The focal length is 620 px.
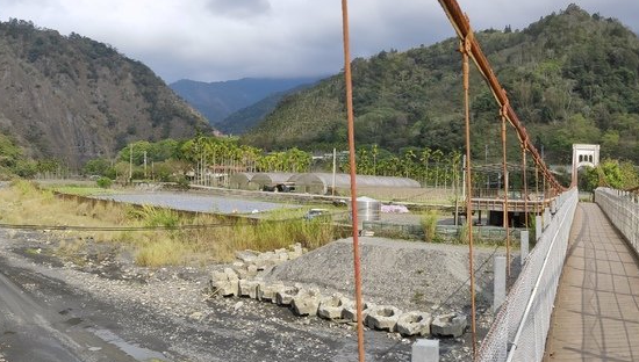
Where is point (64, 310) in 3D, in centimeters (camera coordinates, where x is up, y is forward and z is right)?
(-326, 1542, -642)

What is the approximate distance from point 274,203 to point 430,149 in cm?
3978

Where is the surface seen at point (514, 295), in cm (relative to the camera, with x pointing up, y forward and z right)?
(-67, 369, 114)

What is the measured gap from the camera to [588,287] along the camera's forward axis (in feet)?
30.0

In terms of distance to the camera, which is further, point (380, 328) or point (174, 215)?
point (174, 215)

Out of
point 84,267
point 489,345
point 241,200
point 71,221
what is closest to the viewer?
point 489,345

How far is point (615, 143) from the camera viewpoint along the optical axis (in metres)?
74.0

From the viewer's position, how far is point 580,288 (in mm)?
9065

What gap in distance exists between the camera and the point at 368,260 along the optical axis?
57.4 feet

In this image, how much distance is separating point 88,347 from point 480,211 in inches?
873

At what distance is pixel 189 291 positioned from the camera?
17.1 metres

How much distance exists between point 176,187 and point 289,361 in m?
48.3

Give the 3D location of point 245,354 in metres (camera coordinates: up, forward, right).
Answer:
(-3.26, 11.62, -1.39)

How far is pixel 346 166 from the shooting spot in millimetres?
70911

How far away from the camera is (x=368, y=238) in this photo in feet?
65.8

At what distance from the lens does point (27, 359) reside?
11.6 meters

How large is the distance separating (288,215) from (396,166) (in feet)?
131

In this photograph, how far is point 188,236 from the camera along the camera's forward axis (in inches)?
941

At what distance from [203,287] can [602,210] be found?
2093 cm

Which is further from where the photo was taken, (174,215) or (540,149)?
(540,149)

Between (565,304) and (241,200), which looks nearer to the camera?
(565,304)

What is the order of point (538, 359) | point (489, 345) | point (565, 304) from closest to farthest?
point (489, 345), point (538, 359), point (565, 304)

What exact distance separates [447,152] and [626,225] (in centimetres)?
5686
